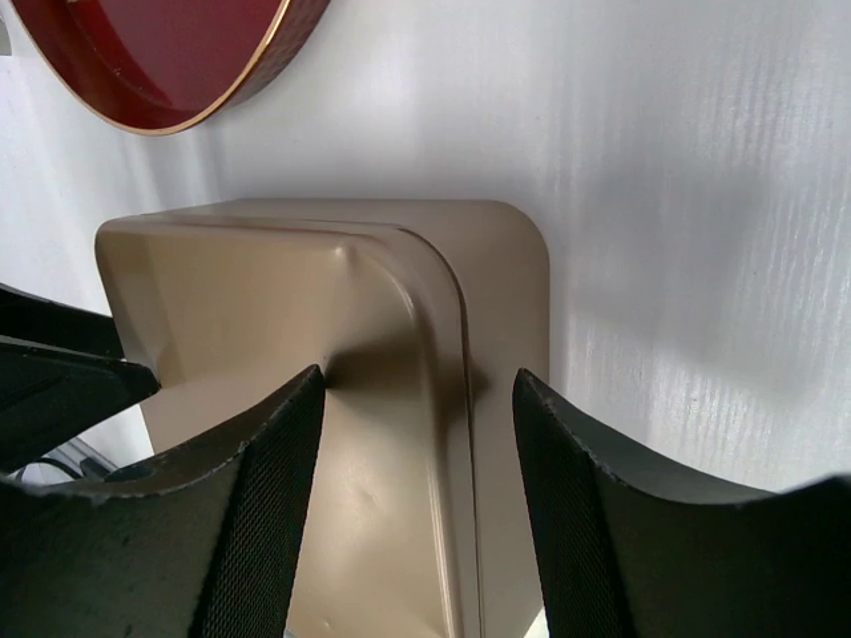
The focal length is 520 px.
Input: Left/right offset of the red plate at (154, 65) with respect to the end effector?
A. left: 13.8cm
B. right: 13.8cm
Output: A
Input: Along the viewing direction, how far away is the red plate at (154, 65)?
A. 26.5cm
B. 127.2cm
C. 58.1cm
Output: A
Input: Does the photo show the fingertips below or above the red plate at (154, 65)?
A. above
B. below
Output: B
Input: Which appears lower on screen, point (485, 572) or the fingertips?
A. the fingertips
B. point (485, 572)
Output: B
